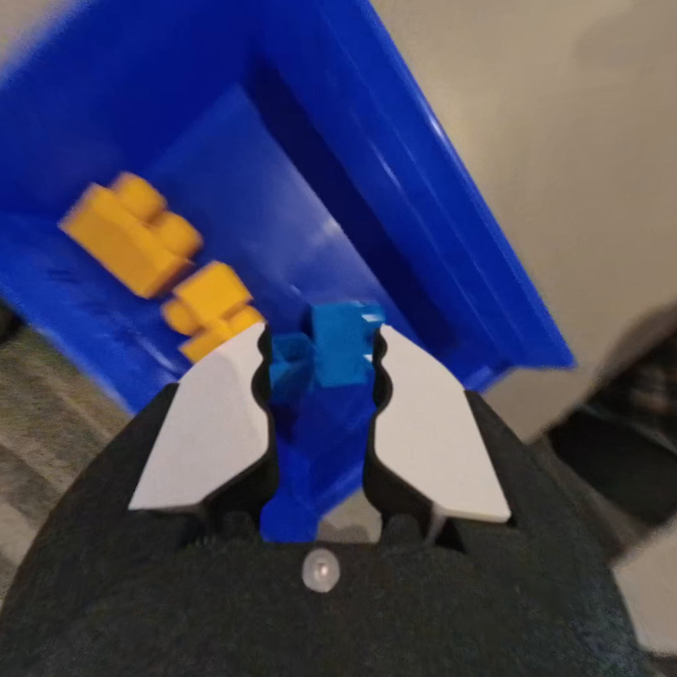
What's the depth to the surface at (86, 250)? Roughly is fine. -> 21 centimeters
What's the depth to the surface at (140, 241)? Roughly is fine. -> 21 centimeters
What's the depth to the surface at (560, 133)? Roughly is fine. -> 28 centimeters
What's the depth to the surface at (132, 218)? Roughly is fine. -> 21 centimeters
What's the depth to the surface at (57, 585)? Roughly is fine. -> 5 centimeters
